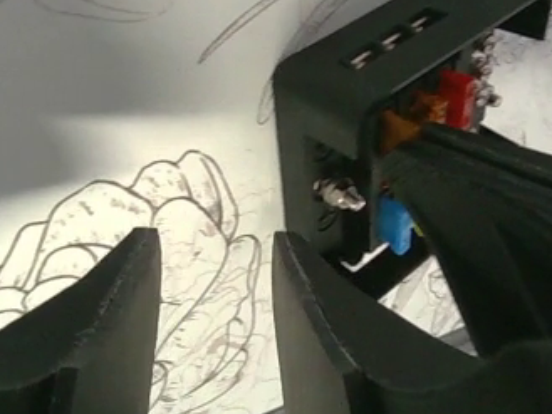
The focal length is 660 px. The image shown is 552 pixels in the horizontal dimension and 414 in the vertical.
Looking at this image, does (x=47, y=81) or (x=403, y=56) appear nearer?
(x=47, y=81)

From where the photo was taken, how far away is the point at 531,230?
0.516 ft

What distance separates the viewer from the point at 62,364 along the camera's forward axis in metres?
0.08

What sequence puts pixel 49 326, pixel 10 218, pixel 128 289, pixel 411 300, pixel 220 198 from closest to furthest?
1. pixel 49 326
2. pixel 128 289
3. pixel 10 218
4. pixel 220 198
5. pixel 411 300

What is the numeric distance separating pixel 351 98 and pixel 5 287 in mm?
98

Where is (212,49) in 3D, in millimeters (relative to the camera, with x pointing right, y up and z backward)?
(-16, 40, -164)

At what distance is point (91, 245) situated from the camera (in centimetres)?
17.0

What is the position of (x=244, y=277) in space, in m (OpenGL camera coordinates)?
(-0.011, -0.024, -0.226)

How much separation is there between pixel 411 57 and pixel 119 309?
10.9 centimetres

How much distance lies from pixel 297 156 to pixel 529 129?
18.5 cm

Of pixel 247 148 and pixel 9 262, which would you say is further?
pixel 247 148

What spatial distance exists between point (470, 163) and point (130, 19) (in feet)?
0.30

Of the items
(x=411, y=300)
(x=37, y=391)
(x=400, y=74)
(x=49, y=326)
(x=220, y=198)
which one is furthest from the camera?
(x=411, y=300)

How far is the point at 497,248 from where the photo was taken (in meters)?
0.17

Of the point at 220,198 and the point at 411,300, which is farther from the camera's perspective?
the point at 411,300

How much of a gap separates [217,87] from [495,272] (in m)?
0.09

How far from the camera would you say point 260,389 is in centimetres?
27.6

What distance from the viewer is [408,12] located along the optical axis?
0.19m

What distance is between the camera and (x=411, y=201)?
0.18 metres

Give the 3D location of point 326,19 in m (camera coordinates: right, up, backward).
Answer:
(0.014, 0.054, -0.188)

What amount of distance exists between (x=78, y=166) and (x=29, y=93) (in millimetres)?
24

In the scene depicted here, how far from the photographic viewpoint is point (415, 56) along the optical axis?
0.18 meters

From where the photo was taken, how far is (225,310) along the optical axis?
0.750 feet
